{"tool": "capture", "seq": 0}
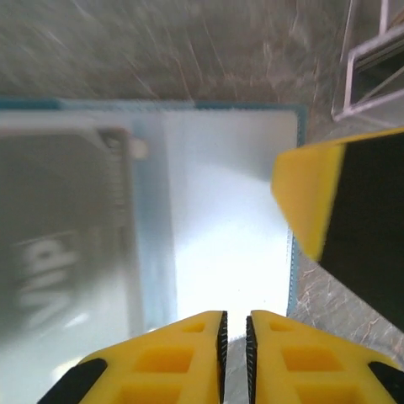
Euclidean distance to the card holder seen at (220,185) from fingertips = 2.4 inches
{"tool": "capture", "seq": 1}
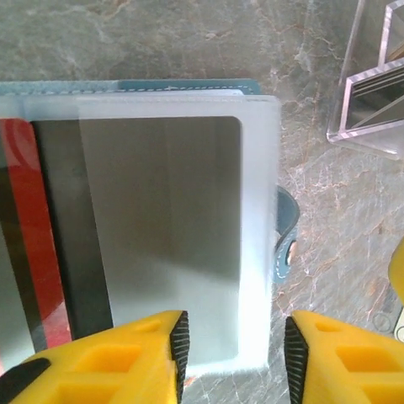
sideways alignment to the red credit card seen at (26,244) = Left 2.1 inches
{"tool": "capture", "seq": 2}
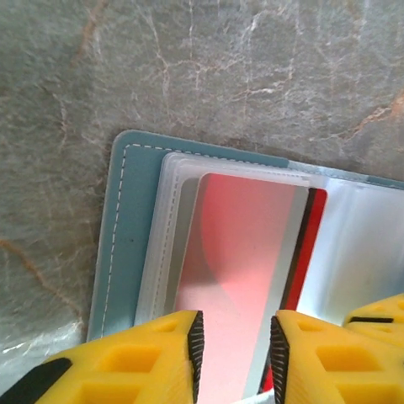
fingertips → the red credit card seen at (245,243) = 1.1 inches
